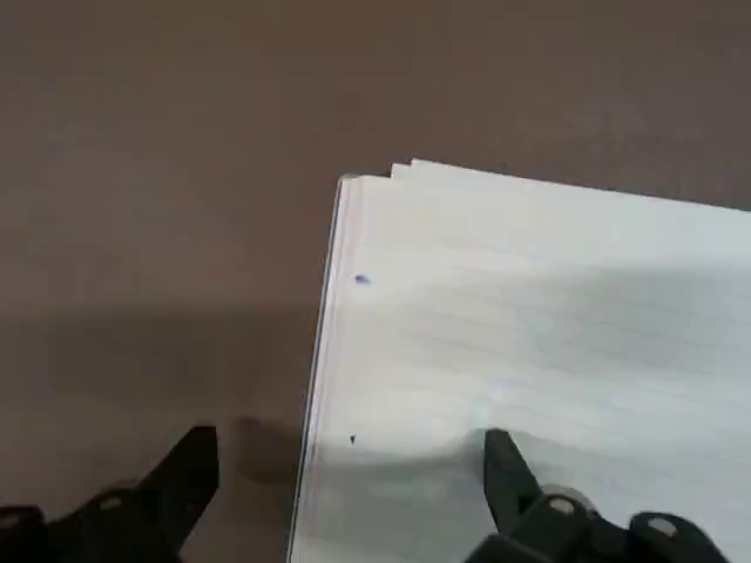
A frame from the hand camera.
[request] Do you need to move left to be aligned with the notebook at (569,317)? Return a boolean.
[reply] false
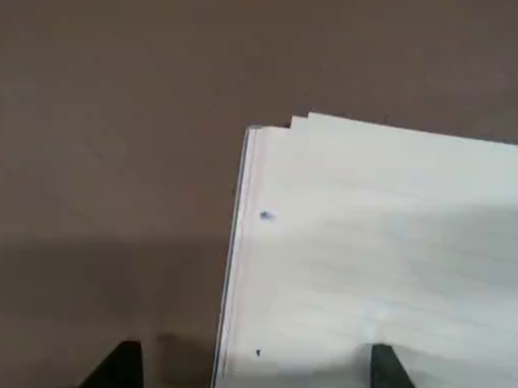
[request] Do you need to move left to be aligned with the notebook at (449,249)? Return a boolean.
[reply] false
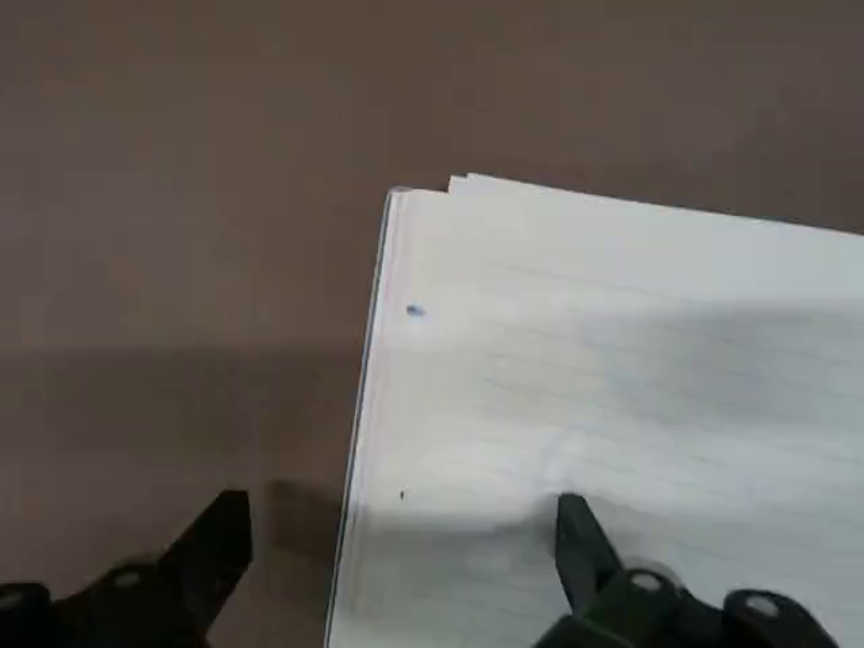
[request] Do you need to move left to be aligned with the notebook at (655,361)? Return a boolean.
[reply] false
